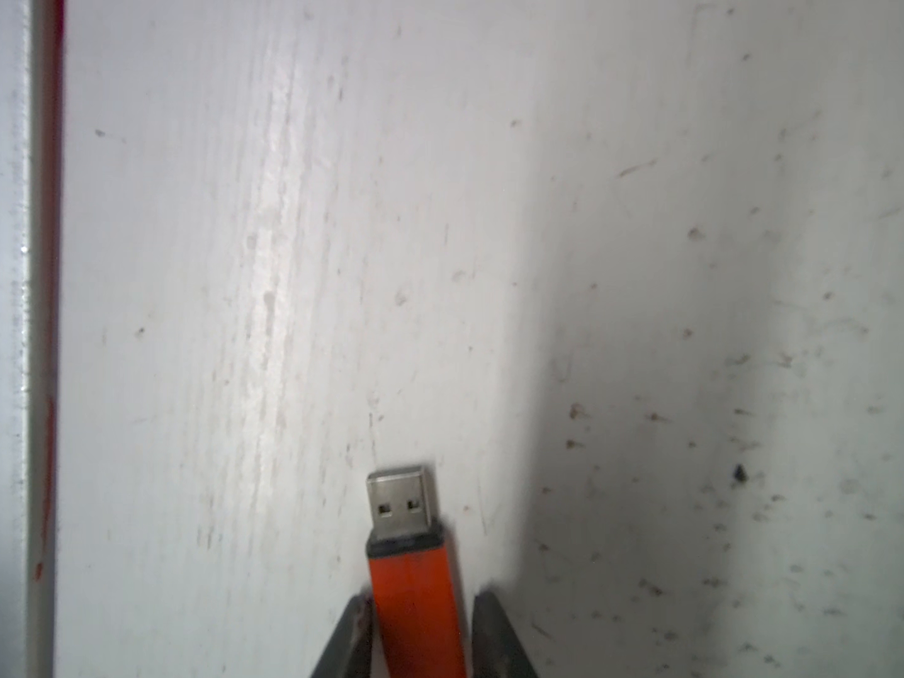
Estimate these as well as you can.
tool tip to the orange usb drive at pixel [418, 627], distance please 0.005 m
